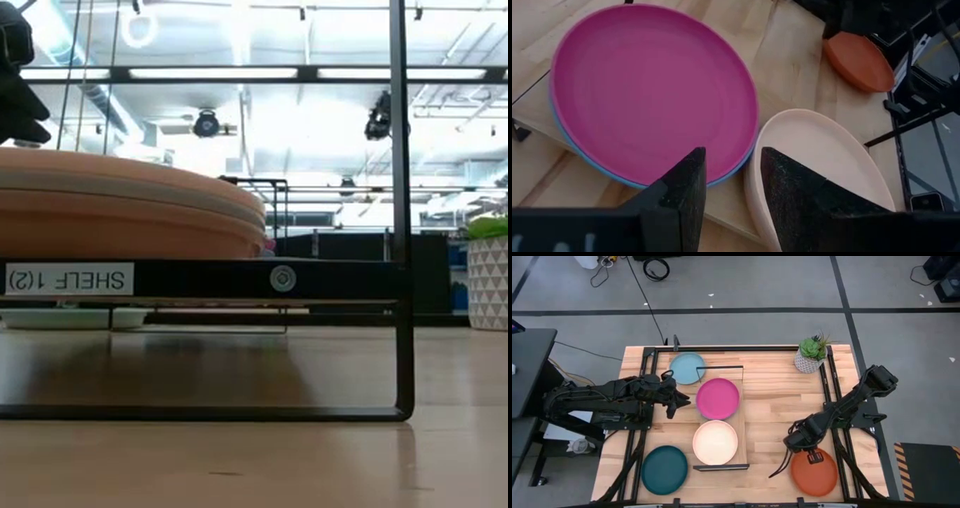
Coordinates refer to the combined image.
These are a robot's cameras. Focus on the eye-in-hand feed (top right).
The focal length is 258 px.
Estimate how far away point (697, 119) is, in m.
0.265
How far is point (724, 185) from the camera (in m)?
0.259
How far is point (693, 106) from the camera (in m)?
0.271
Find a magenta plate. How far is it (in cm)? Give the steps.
Position in the image: (648, 90)
Edge pixels: (549, 96), (755, 96)
Span in the image = 755 − 549 = 206 px
True span ≈ 19.9 cm
Distance = focal length × true span ÷ span in the image = 258 × 19.9 ÷ 206 = 24.9 cm
